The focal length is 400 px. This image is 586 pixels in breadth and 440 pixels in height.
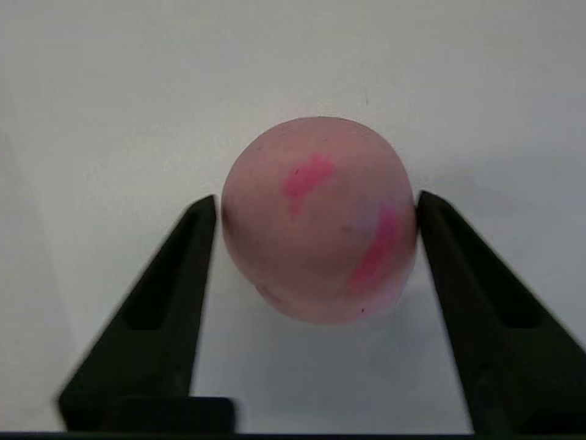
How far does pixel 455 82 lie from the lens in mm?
158

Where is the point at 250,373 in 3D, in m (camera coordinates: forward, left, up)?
(0.158, 0.017, -0.062)

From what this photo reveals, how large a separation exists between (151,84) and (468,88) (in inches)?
4.92

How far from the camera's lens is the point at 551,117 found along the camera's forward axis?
15.9cm

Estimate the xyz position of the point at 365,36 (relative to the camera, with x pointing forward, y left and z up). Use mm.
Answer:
(156, -28, 72)

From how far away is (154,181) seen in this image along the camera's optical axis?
15.5 cm

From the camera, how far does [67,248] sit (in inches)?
6.07

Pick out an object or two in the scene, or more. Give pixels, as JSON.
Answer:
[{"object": "peach", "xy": [318, 217]}]

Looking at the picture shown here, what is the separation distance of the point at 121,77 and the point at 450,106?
13.0 centimetres

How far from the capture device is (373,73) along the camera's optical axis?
0.156 metres

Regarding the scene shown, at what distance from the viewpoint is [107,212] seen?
6.07 inches

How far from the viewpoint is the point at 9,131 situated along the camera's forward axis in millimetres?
152

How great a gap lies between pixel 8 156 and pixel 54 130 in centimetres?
2.1

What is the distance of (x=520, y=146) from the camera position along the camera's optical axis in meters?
0.159

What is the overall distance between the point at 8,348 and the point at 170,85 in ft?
0.409
